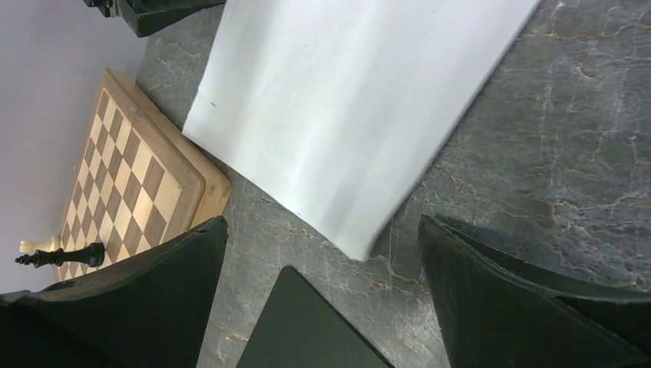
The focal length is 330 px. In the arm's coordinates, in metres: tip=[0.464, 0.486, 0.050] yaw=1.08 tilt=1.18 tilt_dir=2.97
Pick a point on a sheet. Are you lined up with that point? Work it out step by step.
Sheet: pixel (342, 82)
Going straight down, the gripper lands at: (360, 226)
Error right in the picture ~ -0.007 m
Error up in the picture ~ 0.083 m
Picture right, in the arm's axes = (cos(yaw), sin(yaw)) = (cos(1.08), sin(1.08)) = (0.471, 0.882)
Picture up, in the arm's axes = (-sin(yaw), cos(yaw)) = (-0.882, 0.471)
Move = error right * picture right + error up * picture up = -0.007 * (0.471, 0.882) + 0.083 * (-0.882, 0.471) = (-0.077, 0.033) m
Target = tip + move = (0.464, 0.486) + (-0.077, 0.033) = (0.387, 0.519) m
Distance to move = sqrt((-0.077)**2 + 0.033**2) = 0.084 m
Lined up (within 0.02 m)? 0.084 >= 0.02, so no
